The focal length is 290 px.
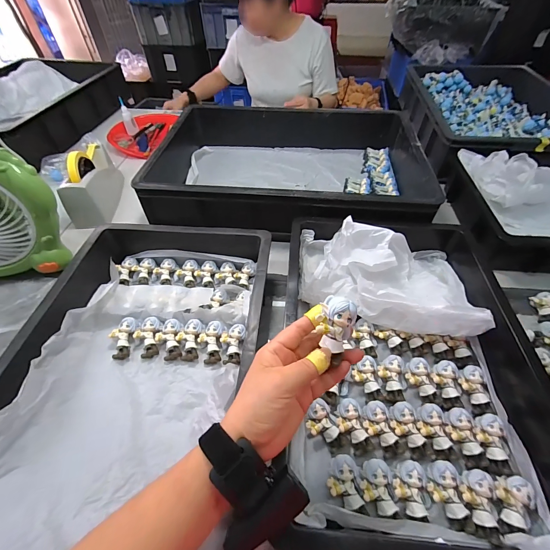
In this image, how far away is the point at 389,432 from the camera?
1.152 ft

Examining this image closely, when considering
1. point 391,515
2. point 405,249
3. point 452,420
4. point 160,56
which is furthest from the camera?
point 160,56

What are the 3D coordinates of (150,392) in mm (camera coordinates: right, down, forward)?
(-172, 163, 398)

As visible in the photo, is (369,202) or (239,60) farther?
(239,60)

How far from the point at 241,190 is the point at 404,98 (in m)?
0.804

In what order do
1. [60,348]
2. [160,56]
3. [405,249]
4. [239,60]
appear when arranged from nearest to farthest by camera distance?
[60,348]
[405,249]
[239,60]
[160,56]

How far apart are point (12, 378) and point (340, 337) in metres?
0.382

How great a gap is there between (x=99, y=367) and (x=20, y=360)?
9.5 centimetres

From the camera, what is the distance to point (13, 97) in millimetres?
947

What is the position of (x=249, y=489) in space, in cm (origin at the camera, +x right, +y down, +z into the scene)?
(-1.9, 16.3, 21.7)

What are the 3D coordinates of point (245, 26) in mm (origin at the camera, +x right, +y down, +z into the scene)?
(-103, -858, 992)

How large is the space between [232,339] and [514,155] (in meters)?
0.710

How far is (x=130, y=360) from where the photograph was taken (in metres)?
0.434

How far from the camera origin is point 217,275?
516mm

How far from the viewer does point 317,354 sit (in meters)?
0.256

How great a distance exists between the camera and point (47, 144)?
0.778 meters

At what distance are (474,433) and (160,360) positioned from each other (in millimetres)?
426

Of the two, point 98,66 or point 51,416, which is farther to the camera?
point 98,66

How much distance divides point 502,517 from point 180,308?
0.471m

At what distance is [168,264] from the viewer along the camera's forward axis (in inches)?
20.57

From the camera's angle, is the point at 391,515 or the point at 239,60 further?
the point at 239,60

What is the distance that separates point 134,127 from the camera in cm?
91.3

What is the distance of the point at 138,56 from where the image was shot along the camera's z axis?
2.214 meters
